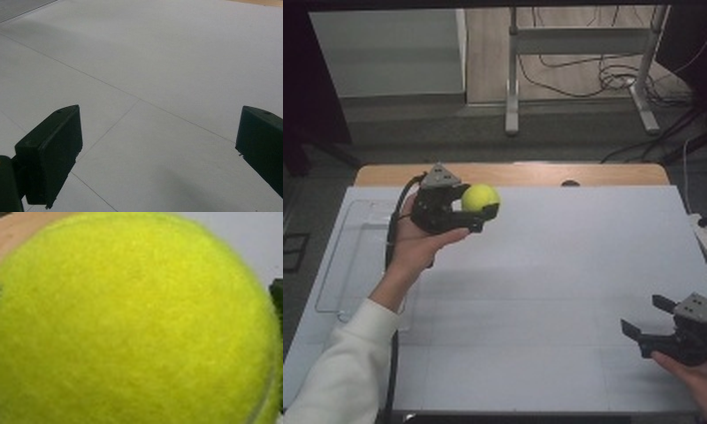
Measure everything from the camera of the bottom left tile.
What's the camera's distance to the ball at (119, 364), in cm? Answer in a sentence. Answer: The distance between the lens and the ball at (119, 364) is 7.9 cm.
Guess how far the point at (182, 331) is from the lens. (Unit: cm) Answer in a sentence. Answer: From where the picture was taken, the point at (182, 331) is about 8.2 cm away.
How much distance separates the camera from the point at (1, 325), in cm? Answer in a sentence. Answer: The distance from the camera to the point at (1, 325) comes out to 8.7 cm.
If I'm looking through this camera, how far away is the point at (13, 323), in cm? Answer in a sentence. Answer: From where the picture was taken, the point at (13, 323) is about 8.5 cm away.
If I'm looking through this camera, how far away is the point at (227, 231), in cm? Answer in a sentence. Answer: In this image, the depth of the point at (227, 231) is roughly 49.3 cm.
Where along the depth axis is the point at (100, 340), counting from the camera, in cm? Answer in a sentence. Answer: Looking through the camera, the point at (100, 340) is about 8.0 cm away.
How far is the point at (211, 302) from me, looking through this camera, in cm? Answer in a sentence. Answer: The point at (211, 302) lies at roughly 8.7 cm from the camera.
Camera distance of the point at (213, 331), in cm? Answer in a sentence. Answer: The camera is separated from the point at (213, 331) by 8.5 cm.
